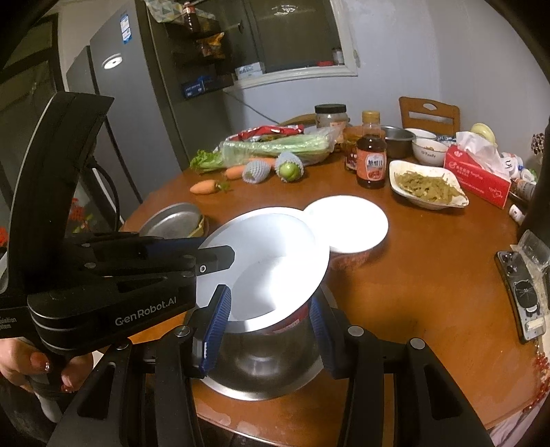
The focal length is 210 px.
Camera distance of pixel (298, 306)? Answer in centimetres. A rough figure will do. Tell me briefly.
Pixel (298, 306) is at a depth of 11 centimeters.
Is pixel (245, 243) more in the foreground than pixel (410, 117)?
yes
Pixel (235, 406) and pixel (202, 118): which is further from the camera? Tell me briefly.
Of pixel (235, 406) and pixel (202, 118), the one with the larger depth is pixel (202, 118).
Could you estimate how far pixel (352, 291) is from the camera? Answer in centimetres. A rough figure will do. Tell me briefly.
Measured from the camera, pixel (352, 291) is 23 centimeters away.
Has pixel (403, 92) got more than 200 centimeters of space between it and the camera?
no
Find the real distance, not the image one, between pixel (235, 406) and pixel (202, 118). Answer in centimetres. A rough figure will do. Tell me briefly.
The vector from pixel (235, 406) to pixel (202, 118) has a length of 133 centimeters.
